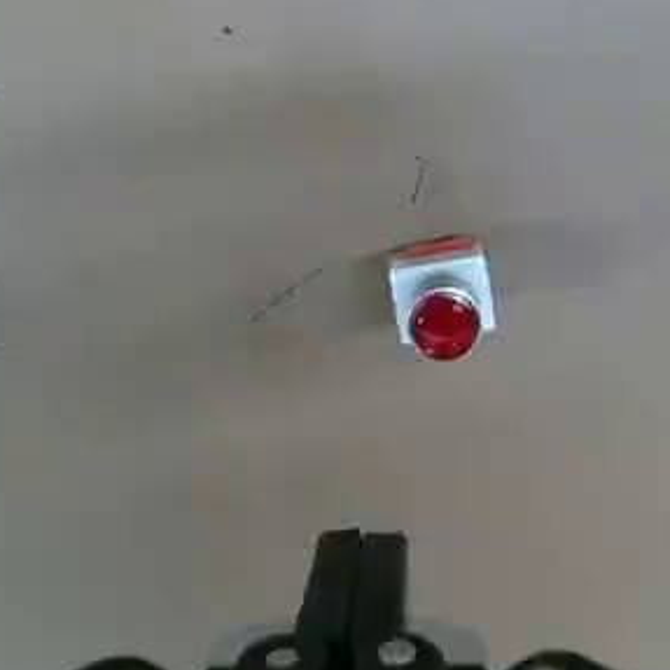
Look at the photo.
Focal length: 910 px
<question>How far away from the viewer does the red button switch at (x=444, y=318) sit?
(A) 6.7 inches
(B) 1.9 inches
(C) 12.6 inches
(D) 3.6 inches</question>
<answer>(C)</answer>
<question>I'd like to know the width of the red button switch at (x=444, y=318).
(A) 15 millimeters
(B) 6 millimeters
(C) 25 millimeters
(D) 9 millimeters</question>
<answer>(C)</answer>
